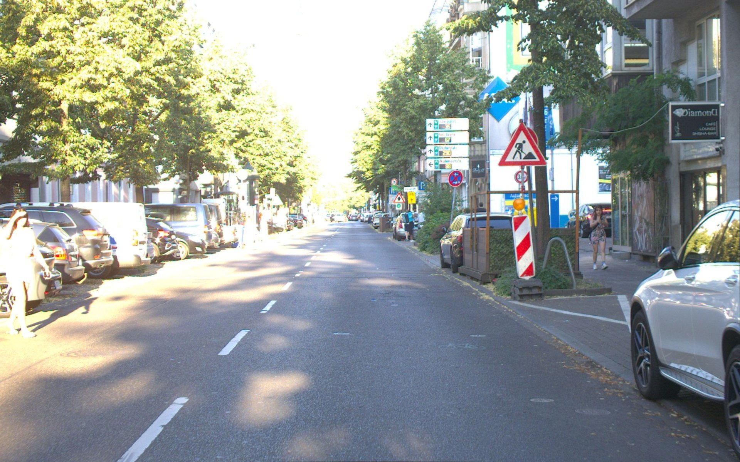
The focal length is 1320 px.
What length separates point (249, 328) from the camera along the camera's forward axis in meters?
17.0

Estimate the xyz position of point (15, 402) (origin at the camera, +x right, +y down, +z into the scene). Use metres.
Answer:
(-2.88, 1.43, 10.80)

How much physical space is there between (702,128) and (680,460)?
1861 cm

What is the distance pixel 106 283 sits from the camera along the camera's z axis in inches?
1172

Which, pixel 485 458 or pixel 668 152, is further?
pixel 668 152

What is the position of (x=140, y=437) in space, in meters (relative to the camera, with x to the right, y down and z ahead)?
(-1.52, 1.41, 8.85)

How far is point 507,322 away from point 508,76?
5181 cm

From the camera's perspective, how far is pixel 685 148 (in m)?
30.1

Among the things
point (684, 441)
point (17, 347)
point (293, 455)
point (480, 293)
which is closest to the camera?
point (293, 455)

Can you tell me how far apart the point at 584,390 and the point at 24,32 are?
2542 centimetres

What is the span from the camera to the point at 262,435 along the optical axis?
8.90 meters

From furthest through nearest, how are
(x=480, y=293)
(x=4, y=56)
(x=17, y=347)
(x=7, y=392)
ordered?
(x=4, y=56) → (x=480, y=293) → (x=17, y=347) → (x=7, y=392)

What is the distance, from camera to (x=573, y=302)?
21.3 m

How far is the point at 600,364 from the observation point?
44.1 ft

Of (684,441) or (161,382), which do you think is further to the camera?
(161,382)

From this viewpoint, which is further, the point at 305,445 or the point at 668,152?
the point at 668,152

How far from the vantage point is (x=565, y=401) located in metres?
10.8

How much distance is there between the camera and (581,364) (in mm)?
13457

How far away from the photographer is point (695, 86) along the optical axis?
2829cm

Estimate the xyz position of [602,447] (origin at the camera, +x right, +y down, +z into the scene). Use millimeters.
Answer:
(1530, 1429, 8597)

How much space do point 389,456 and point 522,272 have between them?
1601 cm

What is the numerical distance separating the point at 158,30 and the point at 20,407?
988 inches

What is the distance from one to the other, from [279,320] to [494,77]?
40.3 meters
